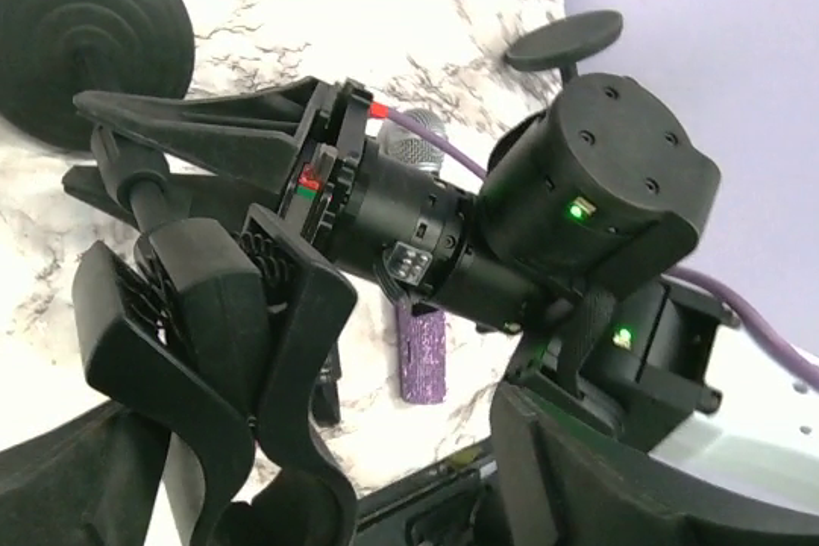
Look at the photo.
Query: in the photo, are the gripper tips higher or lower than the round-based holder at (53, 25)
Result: Lower
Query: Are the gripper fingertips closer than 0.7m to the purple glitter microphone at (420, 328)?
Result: Yes
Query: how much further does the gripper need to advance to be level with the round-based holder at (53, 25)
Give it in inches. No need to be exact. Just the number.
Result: 8
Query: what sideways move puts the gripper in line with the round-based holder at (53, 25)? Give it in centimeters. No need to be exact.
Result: 13 to the left
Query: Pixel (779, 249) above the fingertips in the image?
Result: Yes
